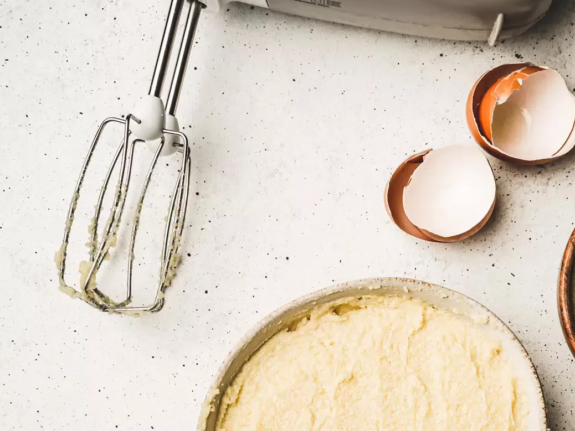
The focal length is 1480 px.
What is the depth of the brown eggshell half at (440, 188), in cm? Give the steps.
Edges: (385, 194), (496, 194)
Real span ~ 4.8 cm
Span in pixels = 496 - 385 = 111 px
Depth = focal length * real span / span in pixels = 1480 * 4.8 / 111 = 64.0 cm
